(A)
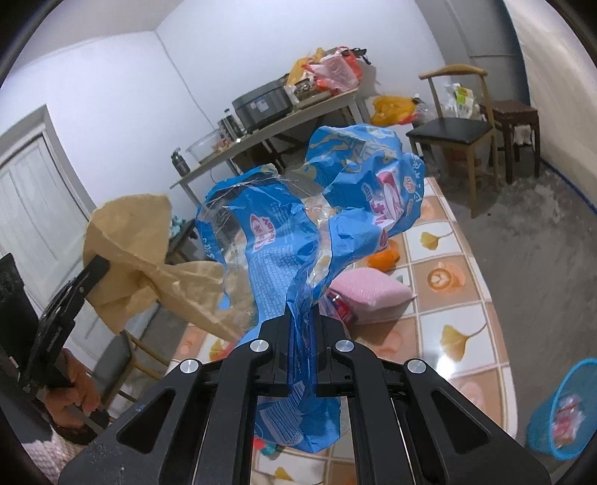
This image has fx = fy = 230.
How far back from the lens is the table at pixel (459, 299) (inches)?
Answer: 9.7 inches
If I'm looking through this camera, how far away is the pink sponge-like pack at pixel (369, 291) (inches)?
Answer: 10.6 inches
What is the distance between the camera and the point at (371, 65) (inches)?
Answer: 60.9 inches
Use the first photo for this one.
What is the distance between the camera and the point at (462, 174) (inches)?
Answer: 45.9 inches
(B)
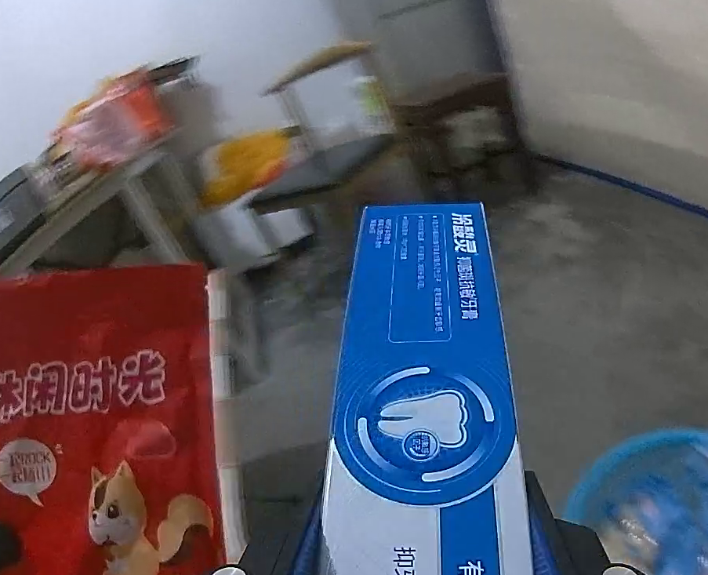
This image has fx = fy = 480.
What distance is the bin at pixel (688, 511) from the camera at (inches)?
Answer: 16.2 inches
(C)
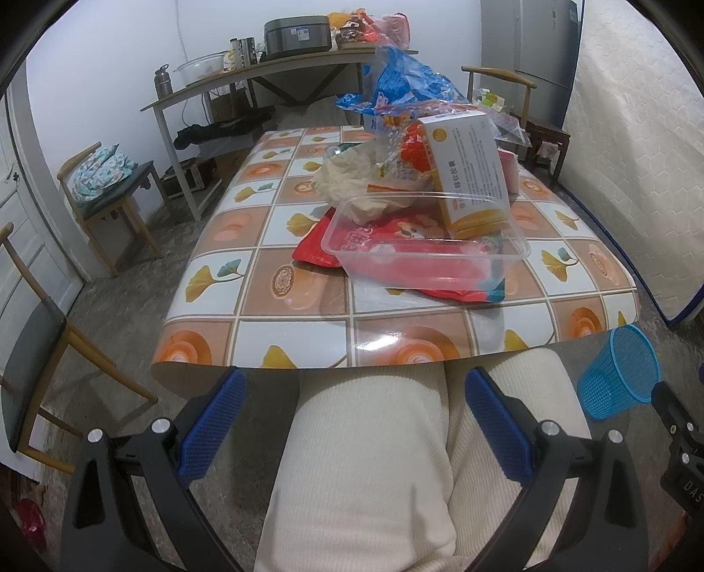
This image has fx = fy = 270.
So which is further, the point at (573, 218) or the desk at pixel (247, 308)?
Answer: the point at (573, 218)
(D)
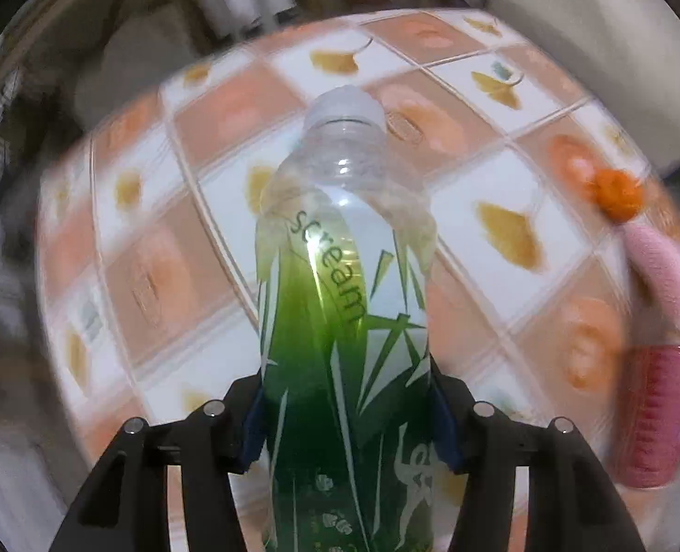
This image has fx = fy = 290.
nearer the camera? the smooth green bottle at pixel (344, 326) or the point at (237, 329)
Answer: the smooth green bottle at pixel (344, 326)
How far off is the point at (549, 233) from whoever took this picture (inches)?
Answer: 6.0 inches
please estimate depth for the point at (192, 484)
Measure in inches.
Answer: 1.9 inches
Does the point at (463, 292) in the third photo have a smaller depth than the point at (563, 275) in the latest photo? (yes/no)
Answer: no
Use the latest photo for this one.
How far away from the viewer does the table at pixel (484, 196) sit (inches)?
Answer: 6.4 inches
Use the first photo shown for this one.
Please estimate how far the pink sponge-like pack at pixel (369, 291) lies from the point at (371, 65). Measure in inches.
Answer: 86.0 inches
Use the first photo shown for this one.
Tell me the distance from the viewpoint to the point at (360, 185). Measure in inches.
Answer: 4.6 inches
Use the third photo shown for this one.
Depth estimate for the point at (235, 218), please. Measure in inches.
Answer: 13.7 inches
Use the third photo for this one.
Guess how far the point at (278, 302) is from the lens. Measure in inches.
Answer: 9.7 inches
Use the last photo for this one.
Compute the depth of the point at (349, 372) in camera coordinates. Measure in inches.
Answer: 3.1 inches
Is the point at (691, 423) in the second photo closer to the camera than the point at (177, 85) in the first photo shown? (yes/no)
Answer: yes
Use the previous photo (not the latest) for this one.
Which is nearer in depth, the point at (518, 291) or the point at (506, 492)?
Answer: the point at (506, 492)
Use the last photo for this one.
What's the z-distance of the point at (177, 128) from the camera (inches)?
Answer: 8.3 inches
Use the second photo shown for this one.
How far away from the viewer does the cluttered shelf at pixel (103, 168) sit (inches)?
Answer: 44.7 inches
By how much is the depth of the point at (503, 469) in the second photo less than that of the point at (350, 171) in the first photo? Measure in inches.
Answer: 1.2 inches
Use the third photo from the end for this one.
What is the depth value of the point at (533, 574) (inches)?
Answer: 3.0 inches
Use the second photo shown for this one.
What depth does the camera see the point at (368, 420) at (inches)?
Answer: 4.3 inches
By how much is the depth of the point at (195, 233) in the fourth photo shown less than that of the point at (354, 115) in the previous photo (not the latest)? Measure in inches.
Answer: 48.2 inches
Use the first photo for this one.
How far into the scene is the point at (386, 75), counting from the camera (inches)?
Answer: 62.0 inches
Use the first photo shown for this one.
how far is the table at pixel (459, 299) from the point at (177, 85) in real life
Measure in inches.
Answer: 119.6 inches
